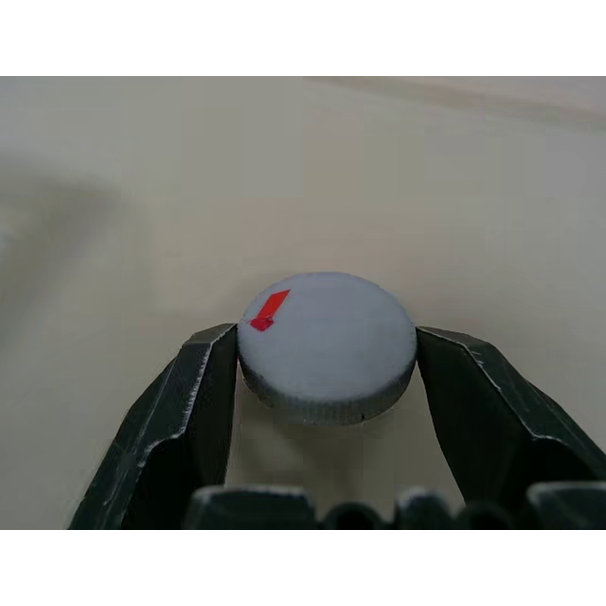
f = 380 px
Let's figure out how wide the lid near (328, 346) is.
4.3 cm.
